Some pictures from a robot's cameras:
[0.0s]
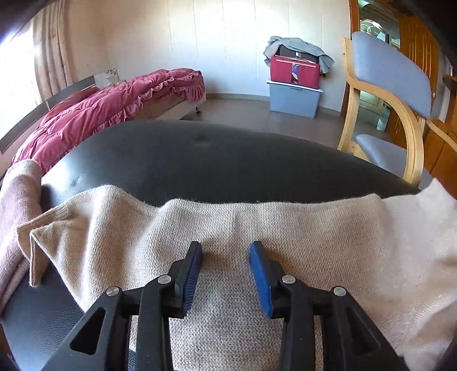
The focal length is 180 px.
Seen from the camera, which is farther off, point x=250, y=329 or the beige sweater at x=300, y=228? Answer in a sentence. For point x=250, y=329 versus the beige sweater at x=300, y=228, the deeper object is the beige sweater at x=300, y=228.
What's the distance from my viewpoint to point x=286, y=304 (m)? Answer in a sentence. Point x=286, y=304 sits 0.064 meters from the camera.
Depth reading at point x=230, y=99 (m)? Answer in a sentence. Seen from the camera, point x=230, y=99 lies at a depth of 1.962 meters.
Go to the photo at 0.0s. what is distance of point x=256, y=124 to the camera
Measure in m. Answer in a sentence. The distance from the camera to point x=256, y=124 comes out to 1.431 meters.
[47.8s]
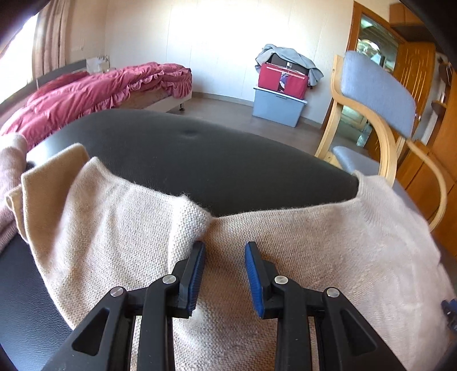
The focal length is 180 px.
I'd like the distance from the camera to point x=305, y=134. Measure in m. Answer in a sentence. The distance from the camera to point x=305, y=134 comes out to 1.680 meters.
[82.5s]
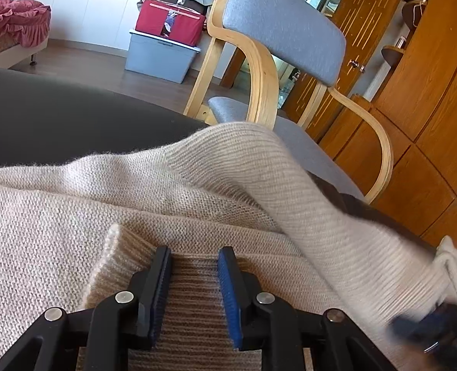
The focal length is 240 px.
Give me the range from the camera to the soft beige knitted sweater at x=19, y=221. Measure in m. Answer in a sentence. The distance from the camera to the soft beige knitted sweater at x=19, y=221 is 0.082 meters.
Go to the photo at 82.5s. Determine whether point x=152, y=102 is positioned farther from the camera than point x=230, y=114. yes
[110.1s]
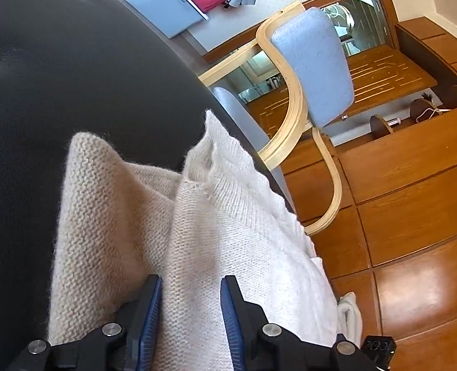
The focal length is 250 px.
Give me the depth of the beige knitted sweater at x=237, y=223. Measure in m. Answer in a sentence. The beige knitted sweater at x=237, y=223 appears at a camera distance of 0.186 meters.
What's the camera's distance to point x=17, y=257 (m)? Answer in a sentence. The range from the camera to point x=17, y=257 is 0.062 meters.
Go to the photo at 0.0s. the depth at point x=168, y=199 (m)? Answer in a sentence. Looking through the camera, point x=168, y=199 is about 0.166 meters away.
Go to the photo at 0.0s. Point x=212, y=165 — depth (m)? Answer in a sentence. The range from the camera to point x=212, y=165 is 0.195 meters.
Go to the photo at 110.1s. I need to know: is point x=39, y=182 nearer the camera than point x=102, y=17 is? yes
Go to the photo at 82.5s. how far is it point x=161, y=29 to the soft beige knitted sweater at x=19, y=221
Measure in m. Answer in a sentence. The distance of point x=161, y=29 from the soft beige knitted sweater at x=19, y=221 is about 1.858 meters.
